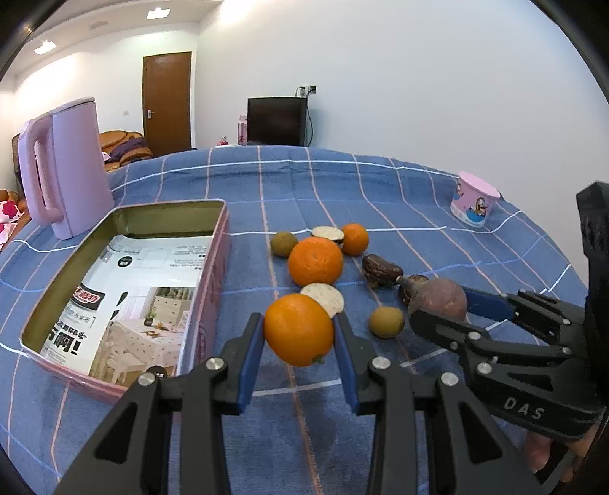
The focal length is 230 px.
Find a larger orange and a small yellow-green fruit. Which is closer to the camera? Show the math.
Larger orange: at (299, 330), depth ~ 10.4 cm
Small yellow-green fruit: at (385, 322), depth ~ 15.5 cm
Depths: 10.4 < 15.5
Answer: larger orange
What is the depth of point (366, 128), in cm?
120.4
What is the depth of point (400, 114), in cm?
100.2
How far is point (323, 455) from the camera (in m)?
0.094
